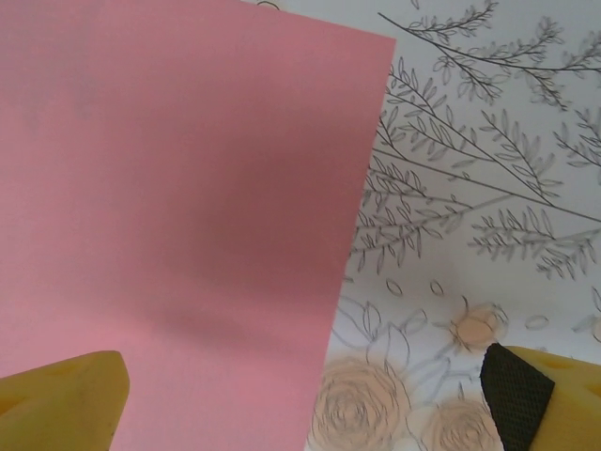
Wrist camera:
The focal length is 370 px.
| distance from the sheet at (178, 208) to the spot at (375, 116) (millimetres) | 78 |
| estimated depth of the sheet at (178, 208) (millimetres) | 130 |
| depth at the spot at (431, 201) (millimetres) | 133 |
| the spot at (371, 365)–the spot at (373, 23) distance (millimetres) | 124 |
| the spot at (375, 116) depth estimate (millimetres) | 132 |
